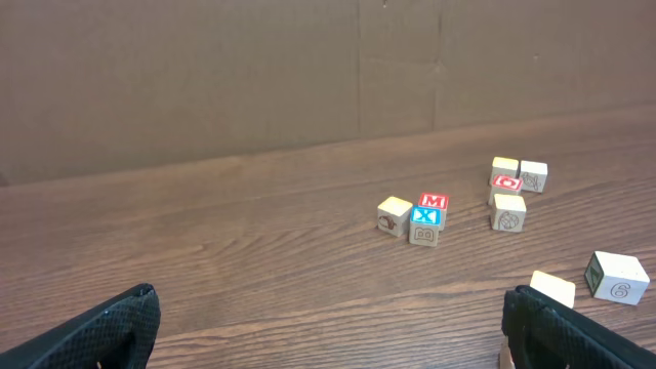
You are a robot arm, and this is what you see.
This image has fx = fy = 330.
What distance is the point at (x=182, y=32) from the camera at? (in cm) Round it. roughly 52 centimetres
